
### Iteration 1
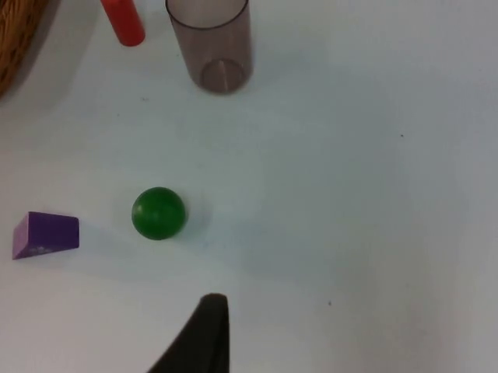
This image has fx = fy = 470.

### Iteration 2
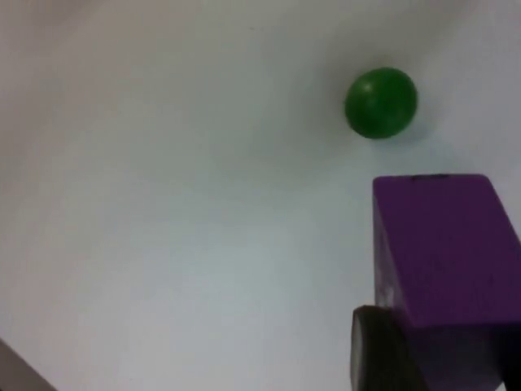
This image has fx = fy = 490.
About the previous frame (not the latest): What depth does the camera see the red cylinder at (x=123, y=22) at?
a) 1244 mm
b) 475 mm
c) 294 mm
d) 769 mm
b) 475 mm
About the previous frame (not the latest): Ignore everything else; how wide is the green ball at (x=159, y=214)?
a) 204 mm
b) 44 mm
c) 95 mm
b) 44 mm
